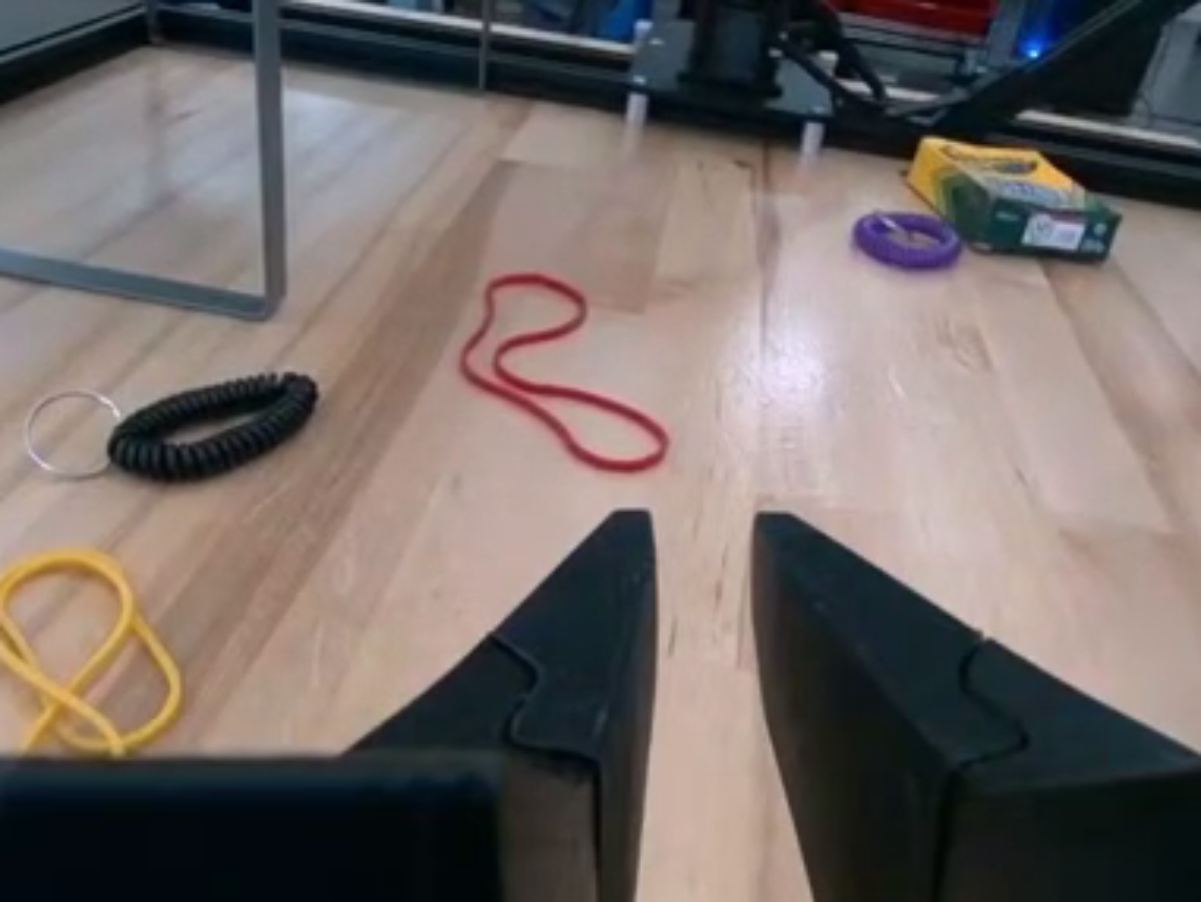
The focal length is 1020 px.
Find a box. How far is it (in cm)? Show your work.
Location: (1022, 209)
Edge pixels: (913, 189), (1120, 214)
Size in the image = √((1120 − 913)² + (214 − 189)²) = 209 px
Real size ≈ 10.5 cm
Distance from the camera = focal length × real size / size in the image = 1020 × 10.5 / 209 = 51.2 cm
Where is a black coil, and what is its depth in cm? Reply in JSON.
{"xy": [266, 395], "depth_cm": 30.8}
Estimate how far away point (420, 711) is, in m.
0.07
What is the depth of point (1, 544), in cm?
25.0
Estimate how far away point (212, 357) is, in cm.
33.5
